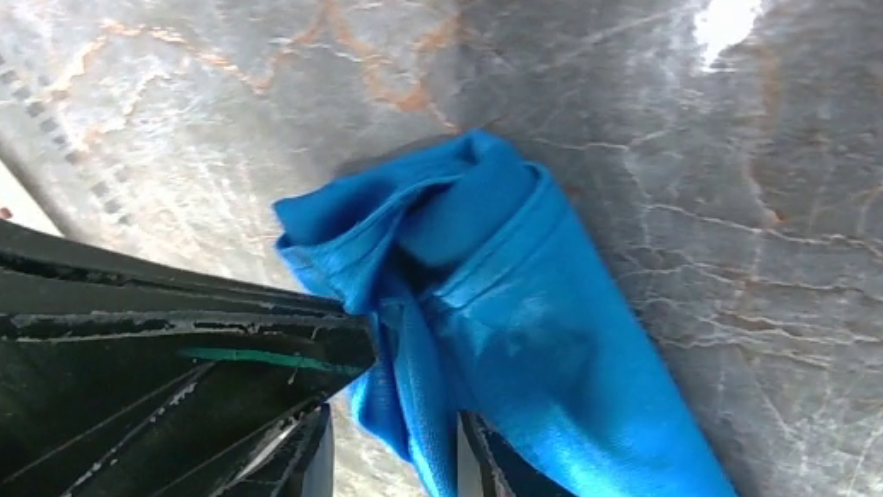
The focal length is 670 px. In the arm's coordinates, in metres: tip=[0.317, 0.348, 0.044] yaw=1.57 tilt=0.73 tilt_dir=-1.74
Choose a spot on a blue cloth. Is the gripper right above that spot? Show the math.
Blue cloth: at (453, 243)
Where the gripper would land: (401, 418)
Gap right in the image ~ 0.001 m
Gap up in the image ~ 0.040 m
Image right, in the arm's axes = (cos(yaw), sin(yaw)) = (cos(1.57), sin(1.57)) = (0.001, 1.000)
Image up, in the arm's axes = (-sin(yaw), cos(yaw)) = (-1.000, 0.001)
Move = gap right * image right + gap up * image up = 0.001 * (0.001, 1.000) + 0.040 * (-1.000, 0.001) = (-0.040, 0.001) m
Goal = tip + move = (0.317, 0.348) + (-0.040, 0.001) = (0.277, 0.349) m
Length of the move = sqrt((-0.040)**2 + 0.001**2) = 0.040 m
Lined up (within 0.02 m)? 0.040 >= 0.02, so no
